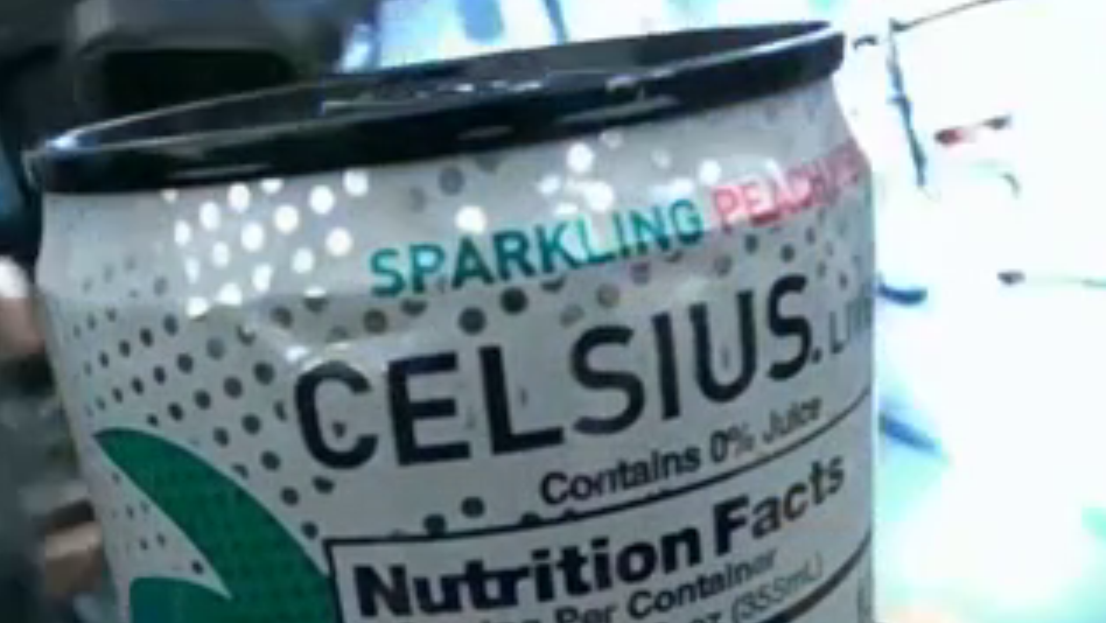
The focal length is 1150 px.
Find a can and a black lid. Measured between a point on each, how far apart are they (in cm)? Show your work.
Can: pixel (456, 299), depth: about 6.0 cm
Black lid: pixel (442, 124), depth: about 5.9 cm
Gap in the image plane: about 0.9 cm
Depth gap = 6.0 - 5.9 = 0.1 cm
Total distance = sqrt(gap in the image plane^2 + depth gap^2) = sqrt(0.9^2 + 0.1^2) = 0.9 cm
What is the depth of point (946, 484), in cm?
281.2
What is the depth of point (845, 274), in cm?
6.7
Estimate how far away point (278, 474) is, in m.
0.06
